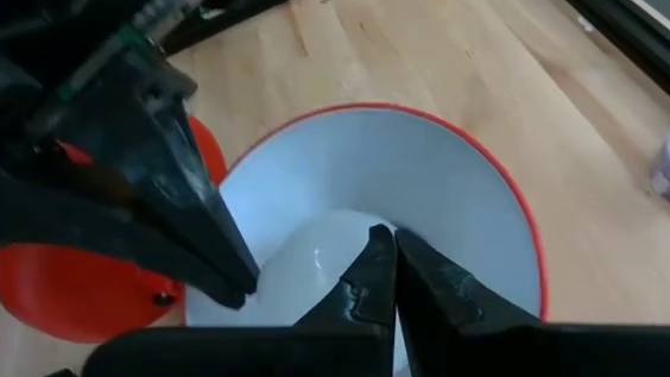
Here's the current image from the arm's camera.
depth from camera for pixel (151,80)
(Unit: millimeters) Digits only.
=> 107
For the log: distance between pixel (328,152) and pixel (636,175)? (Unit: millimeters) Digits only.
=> 206
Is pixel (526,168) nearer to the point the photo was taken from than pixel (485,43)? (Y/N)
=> Y.
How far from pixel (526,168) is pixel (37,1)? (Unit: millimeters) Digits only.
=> 263
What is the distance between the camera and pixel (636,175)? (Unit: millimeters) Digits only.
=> 231
